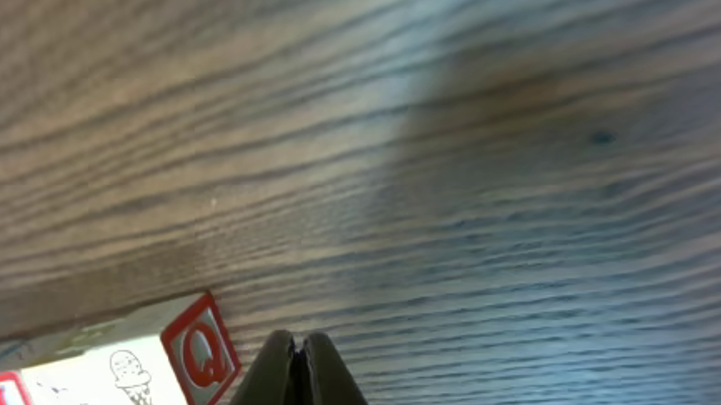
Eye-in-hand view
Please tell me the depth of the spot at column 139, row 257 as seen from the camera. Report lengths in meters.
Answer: 0.179
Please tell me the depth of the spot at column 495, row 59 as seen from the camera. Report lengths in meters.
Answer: 0.135
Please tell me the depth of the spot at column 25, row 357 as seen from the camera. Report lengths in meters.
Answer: 0.179
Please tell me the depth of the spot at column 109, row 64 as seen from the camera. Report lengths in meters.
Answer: 0.162
